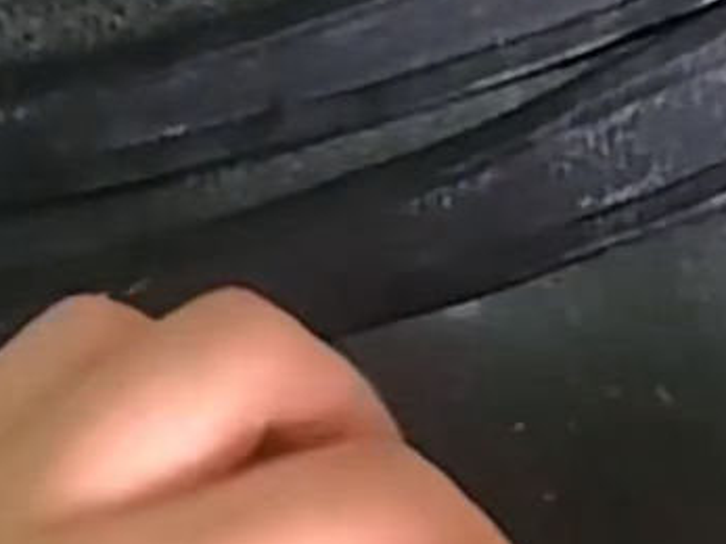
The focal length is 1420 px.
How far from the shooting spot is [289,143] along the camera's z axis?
0.692 feet

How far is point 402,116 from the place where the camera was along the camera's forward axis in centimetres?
21.0

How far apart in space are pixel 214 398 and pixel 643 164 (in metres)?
0.08

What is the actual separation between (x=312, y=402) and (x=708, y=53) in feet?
0.26

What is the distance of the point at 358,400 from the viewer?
0.18 m

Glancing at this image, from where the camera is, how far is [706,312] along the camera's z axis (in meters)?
0.21

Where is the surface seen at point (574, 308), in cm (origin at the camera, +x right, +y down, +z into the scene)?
(3.0, 0.5, 20.7)

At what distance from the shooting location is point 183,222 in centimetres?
21.0

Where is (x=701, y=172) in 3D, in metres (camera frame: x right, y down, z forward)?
(0.048, -0.014, 0.205)

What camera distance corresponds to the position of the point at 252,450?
0.17 meters

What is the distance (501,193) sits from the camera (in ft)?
0.67

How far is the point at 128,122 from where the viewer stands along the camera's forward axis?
209 millimetres

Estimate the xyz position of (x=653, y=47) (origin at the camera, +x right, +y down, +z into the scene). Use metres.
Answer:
(0.042, -0.033, 0.208)

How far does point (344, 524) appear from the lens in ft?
0.54
